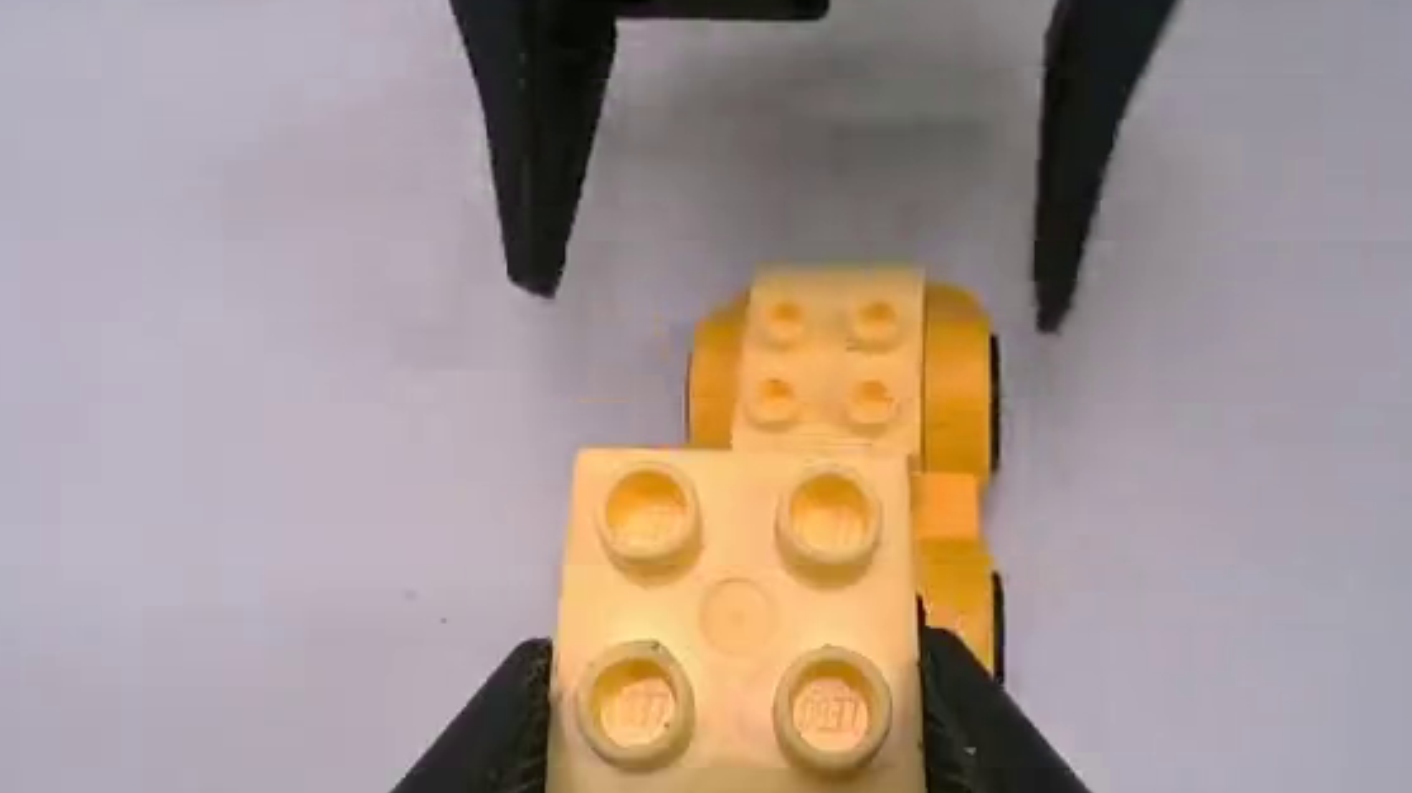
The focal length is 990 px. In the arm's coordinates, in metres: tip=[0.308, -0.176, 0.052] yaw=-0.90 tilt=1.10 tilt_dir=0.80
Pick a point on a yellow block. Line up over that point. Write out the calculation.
Yellow block: at (736, 730)
Going straight down, the gripper lands at: (736, 690)
Offset right in the image ~ 0.003 m
Offset up in the image ~ -0.006 m
Image right, in the arm's axes = (cos(yaw), sin(yaw)) = (cos(-0.90), sin(-0.90)) = (0.622, -0.783)
Image up, in the arm's axes = (-sin(yaw), cos(yaw)) = (0.783, 0.622)
Move = offset right * image right + offset up * image up = 0.003 * (0.622, -0.783) + (-0.006) * (0.783, 0.622) = (-0.003, -0.006) m
Goal = tip + move = (0.308, -0.176) + (-0.003, -0.006) = (0.305, -0.182) m
Length of the move = sqrt((-0.003)**2 + (-0.006)**2) = 0.007 m
Lined up already (within 0.02 m)? 0.007 < 0.02, so yes
